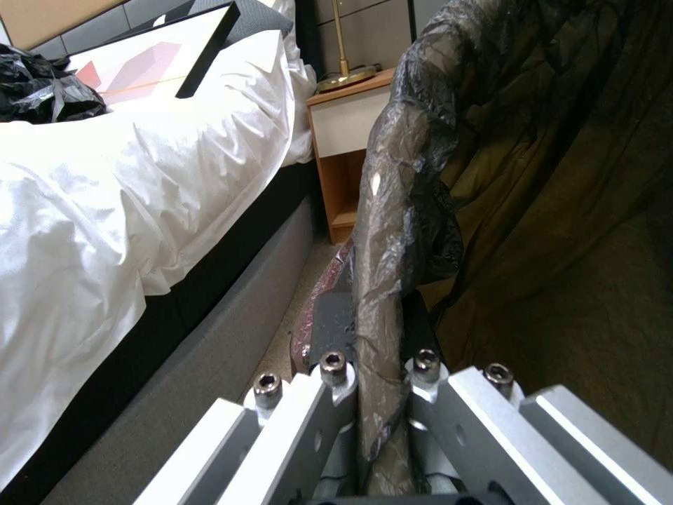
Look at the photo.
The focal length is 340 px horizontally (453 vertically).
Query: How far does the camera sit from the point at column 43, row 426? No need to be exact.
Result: The point at column 43, row 426 lies at roughly 425mm from the camera.
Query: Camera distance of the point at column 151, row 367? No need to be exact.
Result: In camera coordinates, the point at column 151, row 367 has a depth of 708mm.
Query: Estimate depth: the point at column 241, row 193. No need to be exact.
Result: From the lens, the point at column 241, row 193 is about 842mm away.
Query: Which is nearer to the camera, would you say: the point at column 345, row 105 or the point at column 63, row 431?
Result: Between the point at column 63, row 431 and the point at column 345, row 105, the nearer to the camera turns out to be the point at column 63, row 431.
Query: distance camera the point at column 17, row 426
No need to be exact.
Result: The distance between the lens and the point at column 17, row 426 is 405mm.
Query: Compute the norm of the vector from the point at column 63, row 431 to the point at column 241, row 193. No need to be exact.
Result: Going straight from the point at column 63, row 431 to the point at column 241, row 193 covers 487mm.
